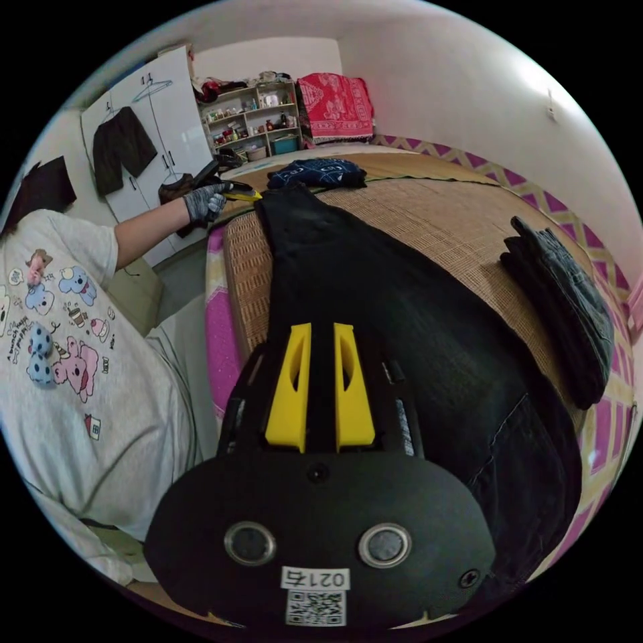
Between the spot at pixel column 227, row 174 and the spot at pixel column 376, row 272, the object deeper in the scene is the spot at pixel column 227, row 174.
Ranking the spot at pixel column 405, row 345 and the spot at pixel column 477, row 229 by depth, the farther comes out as the spot at pixel column 477, row 229.
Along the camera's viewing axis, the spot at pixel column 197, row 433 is 29 cm out.
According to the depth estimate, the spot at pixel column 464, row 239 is 34 cm from the camera.
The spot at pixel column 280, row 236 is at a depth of 38 cm.
